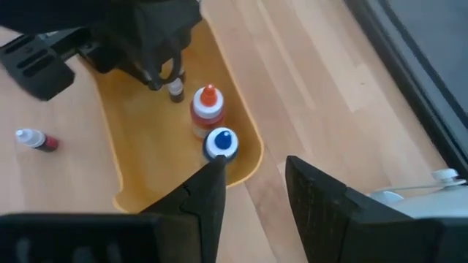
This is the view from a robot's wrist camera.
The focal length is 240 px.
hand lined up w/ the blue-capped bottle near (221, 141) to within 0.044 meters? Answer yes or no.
yes
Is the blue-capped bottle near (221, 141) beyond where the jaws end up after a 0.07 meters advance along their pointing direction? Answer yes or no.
yes
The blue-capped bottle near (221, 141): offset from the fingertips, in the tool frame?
left 0.022 meters, then down 0.025 meters, then forward 0.096 meters
